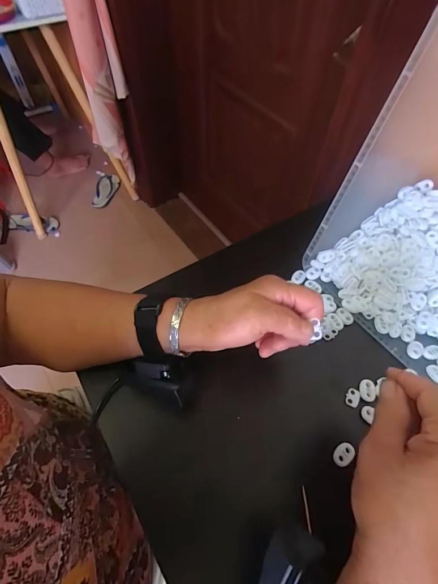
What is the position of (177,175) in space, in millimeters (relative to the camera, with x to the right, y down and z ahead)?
(-196, -556, 1523)

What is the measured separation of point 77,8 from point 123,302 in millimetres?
1037

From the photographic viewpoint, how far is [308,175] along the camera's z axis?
109.8 centimetres

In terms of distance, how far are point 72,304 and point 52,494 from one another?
6.45 inches

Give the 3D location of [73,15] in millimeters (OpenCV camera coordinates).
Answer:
(-419, -798, 919)

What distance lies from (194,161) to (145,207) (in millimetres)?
331

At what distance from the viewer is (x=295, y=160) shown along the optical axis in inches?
43.39

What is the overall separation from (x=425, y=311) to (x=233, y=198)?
1.182 meters

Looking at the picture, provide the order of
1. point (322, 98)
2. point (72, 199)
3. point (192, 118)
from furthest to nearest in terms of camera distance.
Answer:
point (72, 199) > point (192, 118) > point (322, 98)

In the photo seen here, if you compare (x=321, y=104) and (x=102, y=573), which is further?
(x=321, y=104)

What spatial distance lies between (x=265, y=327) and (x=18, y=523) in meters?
0.218

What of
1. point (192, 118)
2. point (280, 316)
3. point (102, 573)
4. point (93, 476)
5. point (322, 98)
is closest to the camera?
point (280, 316)

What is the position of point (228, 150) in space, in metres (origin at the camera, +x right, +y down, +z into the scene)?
(0.040, -0.609, 1.368)

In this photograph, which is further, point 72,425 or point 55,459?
point 72,425

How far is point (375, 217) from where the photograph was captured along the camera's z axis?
40.0 cm

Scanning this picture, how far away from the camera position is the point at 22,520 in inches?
8.63

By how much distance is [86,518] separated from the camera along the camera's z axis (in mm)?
298

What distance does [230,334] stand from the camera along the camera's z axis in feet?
0.841

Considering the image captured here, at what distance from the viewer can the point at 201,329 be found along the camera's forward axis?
0.874ft

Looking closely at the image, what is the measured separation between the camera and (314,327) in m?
0.272

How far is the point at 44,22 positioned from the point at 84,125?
96.5 centimetres

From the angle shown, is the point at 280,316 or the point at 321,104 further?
the point at 321,104

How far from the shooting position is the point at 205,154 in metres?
1.416
